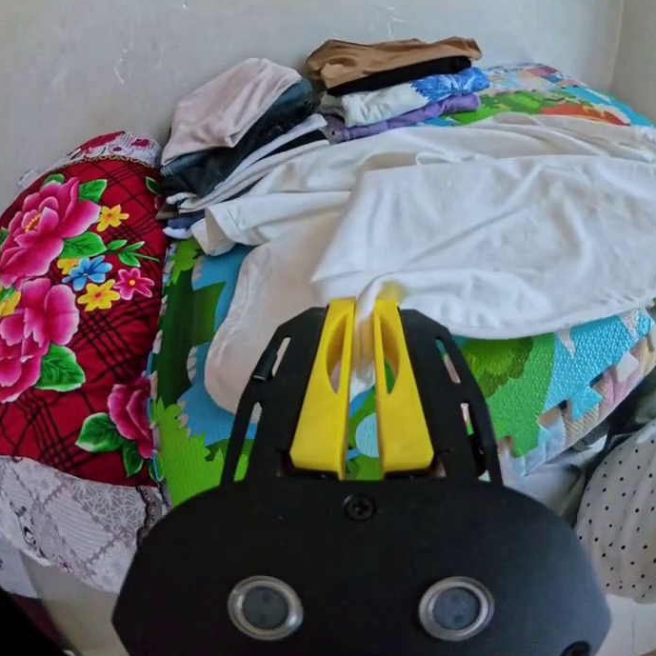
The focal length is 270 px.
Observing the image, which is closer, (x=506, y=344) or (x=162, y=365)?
(x=506, y=344)

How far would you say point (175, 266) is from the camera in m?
0.571

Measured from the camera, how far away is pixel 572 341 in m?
0.261

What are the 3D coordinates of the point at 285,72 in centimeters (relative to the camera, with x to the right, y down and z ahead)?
(-12.0, -55.5, 42.3)

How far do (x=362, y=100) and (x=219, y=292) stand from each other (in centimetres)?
57.3

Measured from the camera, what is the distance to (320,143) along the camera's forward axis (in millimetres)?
506

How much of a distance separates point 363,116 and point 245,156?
308 mm

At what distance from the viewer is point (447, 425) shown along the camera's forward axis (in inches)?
2.66

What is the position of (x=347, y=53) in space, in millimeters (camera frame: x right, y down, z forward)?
(23, -808, 531)

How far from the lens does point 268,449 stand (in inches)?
2.69

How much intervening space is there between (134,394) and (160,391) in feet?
0.180

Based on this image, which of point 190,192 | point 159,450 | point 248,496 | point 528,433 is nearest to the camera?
point 248,496

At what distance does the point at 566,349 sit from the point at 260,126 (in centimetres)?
69.5

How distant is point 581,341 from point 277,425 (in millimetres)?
392

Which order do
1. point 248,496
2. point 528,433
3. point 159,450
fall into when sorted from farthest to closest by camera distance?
point 159,450
point 528,433
point 248,496

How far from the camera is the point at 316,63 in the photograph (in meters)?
0.591

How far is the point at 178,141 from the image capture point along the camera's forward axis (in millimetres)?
465

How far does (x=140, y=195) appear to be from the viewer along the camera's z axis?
21.71 inches

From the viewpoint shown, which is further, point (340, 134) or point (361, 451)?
point (340, 134)

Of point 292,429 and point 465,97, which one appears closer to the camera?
point 292,429

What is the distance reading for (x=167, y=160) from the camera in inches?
18.16

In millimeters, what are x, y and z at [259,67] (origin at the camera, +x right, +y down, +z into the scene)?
(-206, -647, 469)

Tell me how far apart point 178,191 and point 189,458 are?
21.10 inches
